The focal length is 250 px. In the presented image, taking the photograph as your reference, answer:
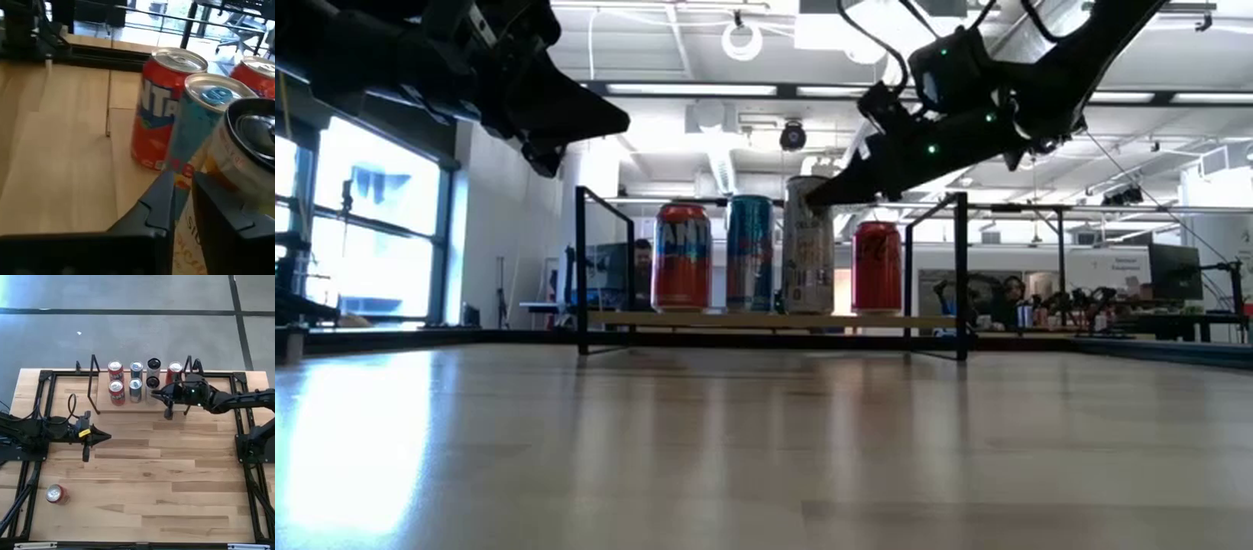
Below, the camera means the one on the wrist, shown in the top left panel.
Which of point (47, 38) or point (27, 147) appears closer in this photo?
point (27, 147)

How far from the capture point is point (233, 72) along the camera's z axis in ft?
0.85

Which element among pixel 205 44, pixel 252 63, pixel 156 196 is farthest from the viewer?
pixel 205 44

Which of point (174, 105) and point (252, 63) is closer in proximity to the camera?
point (174, 105)

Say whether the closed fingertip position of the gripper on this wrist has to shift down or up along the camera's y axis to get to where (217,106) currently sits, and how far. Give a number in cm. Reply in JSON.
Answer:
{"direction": "up", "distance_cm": 3.8}

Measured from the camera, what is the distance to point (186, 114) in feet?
0.52

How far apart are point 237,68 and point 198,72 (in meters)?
0.07

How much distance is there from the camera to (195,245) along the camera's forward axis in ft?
0.40

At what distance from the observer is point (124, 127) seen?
1.101 feet

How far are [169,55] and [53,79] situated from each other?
0.32 meters

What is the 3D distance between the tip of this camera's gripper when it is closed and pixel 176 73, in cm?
12.5

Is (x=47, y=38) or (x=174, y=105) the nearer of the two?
(x=174, y=105)

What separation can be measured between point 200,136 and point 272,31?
3622 millimetres

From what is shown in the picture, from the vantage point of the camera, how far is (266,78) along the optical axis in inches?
9.22

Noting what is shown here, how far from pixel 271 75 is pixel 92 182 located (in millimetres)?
237

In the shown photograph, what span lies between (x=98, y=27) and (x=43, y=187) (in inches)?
126.40

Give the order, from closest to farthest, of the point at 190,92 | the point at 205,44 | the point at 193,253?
the point at 193,253 < the point at 190,92 < the point at 205,44

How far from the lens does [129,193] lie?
0.26m

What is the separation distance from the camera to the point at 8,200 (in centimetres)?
28.2

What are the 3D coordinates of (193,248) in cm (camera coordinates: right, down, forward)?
(2.9, 5.6, 12.4)

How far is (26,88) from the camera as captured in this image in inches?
17.79

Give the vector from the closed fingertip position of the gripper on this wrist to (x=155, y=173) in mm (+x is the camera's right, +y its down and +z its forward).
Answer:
(-3, 21, 171)

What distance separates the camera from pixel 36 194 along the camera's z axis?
292 millimetres

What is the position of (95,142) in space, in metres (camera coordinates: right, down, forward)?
(-0.060, 0.007, 0.372)

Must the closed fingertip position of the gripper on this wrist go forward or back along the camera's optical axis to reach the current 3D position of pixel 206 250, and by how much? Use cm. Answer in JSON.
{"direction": "back", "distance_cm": 2.6}

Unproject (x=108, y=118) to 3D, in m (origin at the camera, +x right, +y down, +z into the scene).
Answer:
(-0.047, -0.031, 0.419)

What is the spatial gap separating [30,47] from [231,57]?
3259 millimetres
